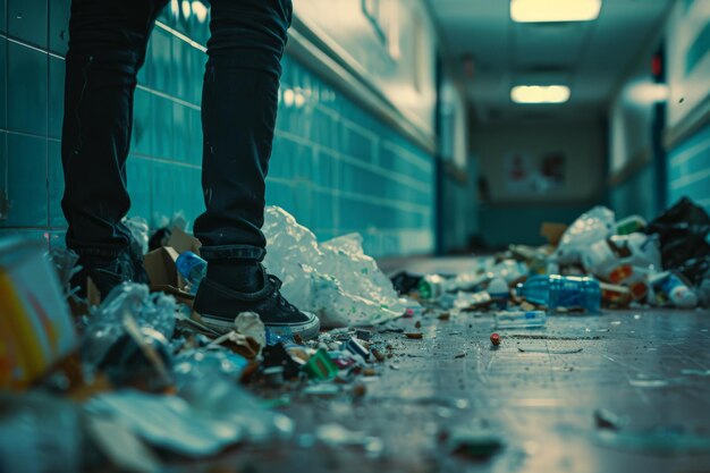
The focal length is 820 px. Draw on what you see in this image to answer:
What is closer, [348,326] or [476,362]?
[476,362]

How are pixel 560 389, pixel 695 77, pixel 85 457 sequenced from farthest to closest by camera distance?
1. pixel 695 77
2. pixel 560 389
3. pixel 85 457

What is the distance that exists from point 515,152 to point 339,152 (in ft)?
39.7

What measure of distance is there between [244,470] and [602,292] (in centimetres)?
233

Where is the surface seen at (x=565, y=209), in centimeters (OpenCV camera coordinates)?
(403, -52, 1567)

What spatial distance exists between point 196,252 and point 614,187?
38.7ft

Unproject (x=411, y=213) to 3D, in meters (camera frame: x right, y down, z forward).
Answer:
(0.48, -0.19, 6.95)

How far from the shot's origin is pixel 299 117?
3.37 m

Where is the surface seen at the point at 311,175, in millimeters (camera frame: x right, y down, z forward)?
(-189, -265, 3535)

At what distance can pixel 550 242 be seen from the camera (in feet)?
12.2

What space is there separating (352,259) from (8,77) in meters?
1.12

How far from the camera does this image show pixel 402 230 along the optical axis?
6.43m

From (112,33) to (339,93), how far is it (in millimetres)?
2545

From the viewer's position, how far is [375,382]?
1.27 meters

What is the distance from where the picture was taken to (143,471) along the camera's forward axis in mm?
744

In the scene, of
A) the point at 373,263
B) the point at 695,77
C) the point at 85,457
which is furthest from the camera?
the point at 695,77

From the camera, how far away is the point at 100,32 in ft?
5.42

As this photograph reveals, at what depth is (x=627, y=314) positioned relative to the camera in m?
2.53

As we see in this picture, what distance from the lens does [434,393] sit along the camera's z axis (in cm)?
118

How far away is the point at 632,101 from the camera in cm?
1011

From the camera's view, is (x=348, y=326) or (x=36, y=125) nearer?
(x=36, y=125)

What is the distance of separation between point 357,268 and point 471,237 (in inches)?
417

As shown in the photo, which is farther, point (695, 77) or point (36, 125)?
point (695, 77)
